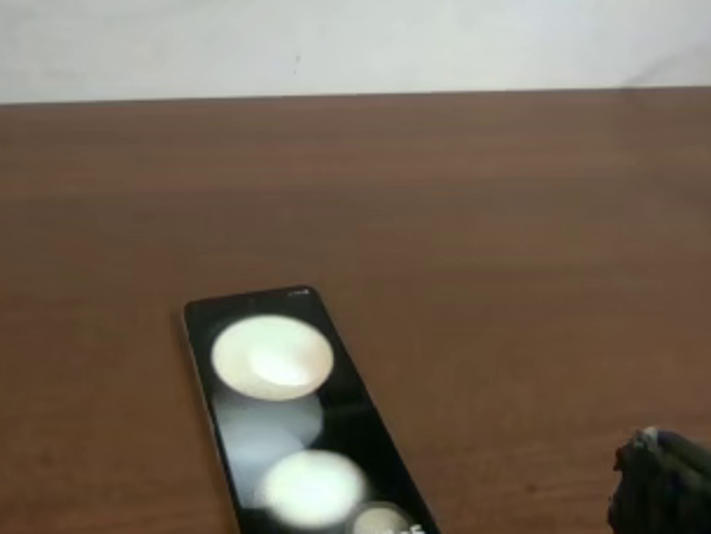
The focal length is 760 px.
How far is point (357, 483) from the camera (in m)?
0.295
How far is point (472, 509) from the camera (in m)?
0.289
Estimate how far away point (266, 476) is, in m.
0.296
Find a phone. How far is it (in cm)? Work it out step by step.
Location: (306, 453)
Edge pixels: (222, 464), (382, 422)
Apparent size = √((382 - 222)² + (464 - 422)²) = 165 px
Actual size ≈ 7.0 cm
Depth = focal length · actual size / apparent size = 760 · 7.0 / 165 = 32.2 cm
